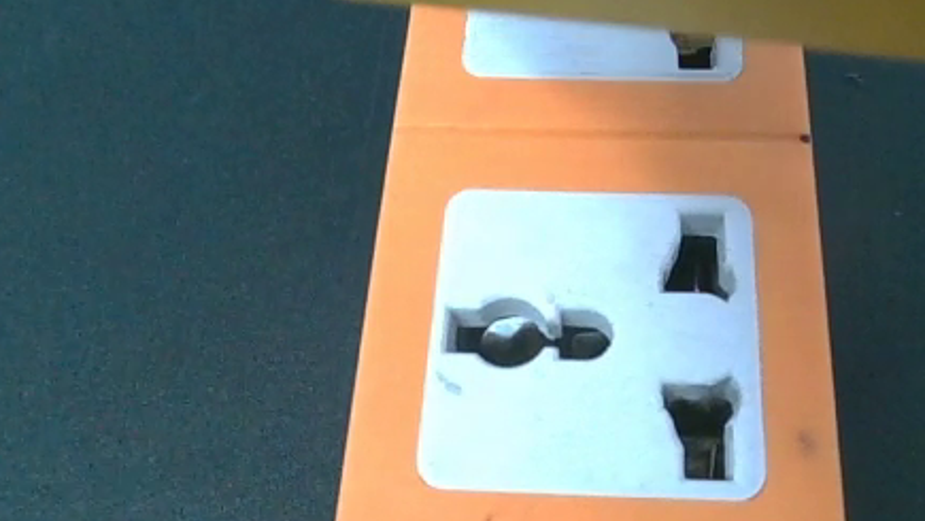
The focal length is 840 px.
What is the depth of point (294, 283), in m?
0.125
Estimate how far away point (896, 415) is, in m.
0.112
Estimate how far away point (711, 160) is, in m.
0.088
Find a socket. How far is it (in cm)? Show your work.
Location: (594, 317)
Opposite edges: (433, 338), (758, 349)
Apparent span = sqrt((758 - 433)^2 + (349 - 338)^2) = 325 px
Physical span ≈ 3.2 cm
Distance from the camera = focal length * physical span / apparent span = 840 * 3.2 / 325 = 8.3 cm
